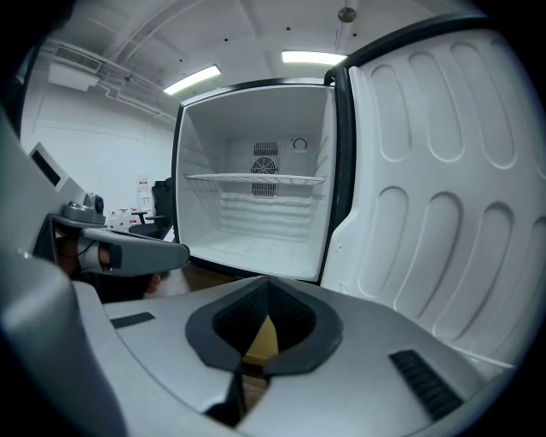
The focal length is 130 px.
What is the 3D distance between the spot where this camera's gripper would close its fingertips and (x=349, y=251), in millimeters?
115

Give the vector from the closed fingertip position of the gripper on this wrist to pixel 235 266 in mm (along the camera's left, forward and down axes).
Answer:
(82, 192, 75)

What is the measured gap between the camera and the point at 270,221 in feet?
1.567

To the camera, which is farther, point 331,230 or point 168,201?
point 168,201

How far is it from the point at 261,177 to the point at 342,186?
0.599ft

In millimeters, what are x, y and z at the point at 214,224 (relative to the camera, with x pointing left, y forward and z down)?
(218, 471, 35)

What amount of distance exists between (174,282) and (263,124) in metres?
0.523

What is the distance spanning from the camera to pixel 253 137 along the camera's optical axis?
1.431ft

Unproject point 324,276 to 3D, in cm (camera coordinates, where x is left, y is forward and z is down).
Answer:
(-6.8, 14.8, 7.9)

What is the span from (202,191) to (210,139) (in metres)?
0.182

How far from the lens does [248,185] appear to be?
1.553 ft

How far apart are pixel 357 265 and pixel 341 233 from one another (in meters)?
0.064

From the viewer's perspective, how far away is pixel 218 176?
0.951ft

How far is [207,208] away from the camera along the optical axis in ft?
1.394

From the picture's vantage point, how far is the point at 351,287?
6.25 inches

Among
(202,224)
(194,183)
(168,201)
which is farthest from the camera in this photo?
(168,201)

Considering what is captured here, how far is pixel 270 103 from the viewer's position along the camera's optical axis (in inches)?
10.19

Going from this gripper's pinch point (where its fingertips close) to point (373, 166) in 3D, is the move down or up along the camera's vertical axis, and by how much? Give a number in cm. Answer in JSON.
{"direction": "up", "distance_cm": 11.3}

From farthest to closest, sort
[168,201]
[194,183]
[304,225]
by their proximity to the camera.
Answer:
[168,201] → [304,225] → [194,183]

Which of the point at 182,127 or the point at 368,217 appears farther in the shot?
the point at 182,127

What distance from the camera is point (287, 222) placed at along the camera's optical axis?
464 millimetres

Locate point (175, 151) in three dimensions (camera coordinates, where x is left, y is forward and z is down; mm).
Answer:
(258, 279, -171)

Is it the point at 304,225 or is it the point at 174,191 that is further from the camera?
the point at 304,225

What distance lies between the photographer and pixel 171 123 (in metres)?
2.869

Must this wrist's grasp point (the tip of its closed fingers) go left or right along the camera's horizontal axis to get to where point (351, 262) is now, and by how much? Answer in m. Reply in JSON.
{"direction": "right", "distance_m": 0.116}

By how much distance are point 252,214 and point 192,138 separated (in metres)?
0.325

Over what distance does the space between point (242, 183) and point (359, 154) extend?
0.406m
